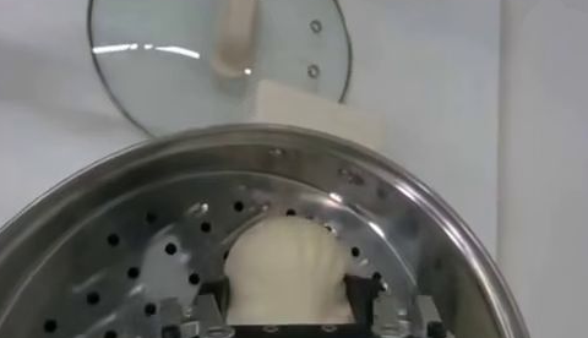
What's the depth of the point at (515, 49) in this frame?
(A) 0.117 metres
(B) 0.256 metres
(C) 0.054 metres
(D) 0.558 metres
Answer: D
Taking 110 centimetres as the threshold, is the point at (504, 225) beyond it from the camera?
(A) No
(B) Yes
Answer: A
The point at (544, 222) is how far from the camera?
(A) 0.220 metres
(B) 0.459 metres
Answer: B
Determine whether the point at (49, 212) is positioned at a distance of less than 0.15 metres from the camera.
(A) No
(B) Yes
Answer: A
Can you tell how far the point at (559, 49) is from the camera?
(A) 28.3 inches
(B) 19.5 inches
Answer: B
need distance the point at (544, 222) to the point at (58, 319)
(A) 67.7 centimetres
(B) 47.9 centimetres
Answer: B
